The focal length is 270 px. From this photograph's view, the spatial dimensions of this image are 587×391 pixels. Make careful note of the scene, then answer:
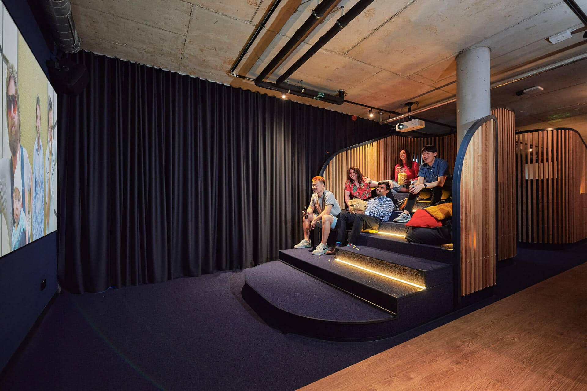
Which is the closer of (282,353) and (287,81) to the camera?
(282,353)

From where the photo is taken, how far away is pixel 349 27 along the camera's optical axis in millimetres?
3023

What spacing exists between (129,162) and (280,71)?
249 cm

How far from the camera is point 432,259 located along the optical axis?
2.90m

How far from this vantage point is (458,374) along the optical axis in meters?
1.74

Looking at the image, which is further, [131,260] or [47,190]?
[131,260]

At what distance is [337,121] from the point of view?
5809mm

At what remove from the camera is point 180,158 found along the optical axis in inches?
155

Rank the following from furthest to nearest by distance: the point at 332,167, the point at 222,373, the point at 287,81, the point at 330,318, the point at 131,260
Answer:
the point at 332,167 → the point at 287,81 → the point at 131,260 → the point at 330,318 → the point at 222,373

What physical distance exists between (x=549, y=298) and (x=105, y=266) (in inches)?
202

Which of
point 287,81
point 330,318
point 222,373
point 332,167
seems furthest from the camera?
point 332,167

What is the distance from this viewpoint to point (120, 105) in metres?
3.56

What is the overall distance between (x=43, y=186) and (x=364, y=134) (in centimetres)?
563

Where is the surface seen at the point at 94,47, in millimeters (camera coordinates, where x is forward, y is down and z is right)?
(3303, -1809, -2433)

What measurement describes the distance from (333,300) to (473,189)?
1.86 m

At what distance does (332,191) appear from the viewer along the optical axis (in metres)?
5.27

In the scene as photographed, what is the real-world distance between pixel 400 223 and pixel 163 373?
3.17 m

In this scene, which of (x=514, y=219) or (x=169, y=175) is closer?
(x=169, y=175)

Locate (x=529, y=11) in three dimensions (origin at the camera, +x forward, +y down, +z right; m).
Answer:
(2.78, -1.89, 2.42)

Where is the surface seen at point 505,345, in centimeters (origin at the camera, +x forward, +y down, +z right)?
(205, 114, 161)

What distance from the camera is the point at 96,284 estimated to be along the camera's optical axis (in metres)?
3.30

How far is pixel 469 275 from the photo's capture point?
2.79 meters

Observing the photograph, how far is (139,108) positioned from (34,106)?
1.49 meters
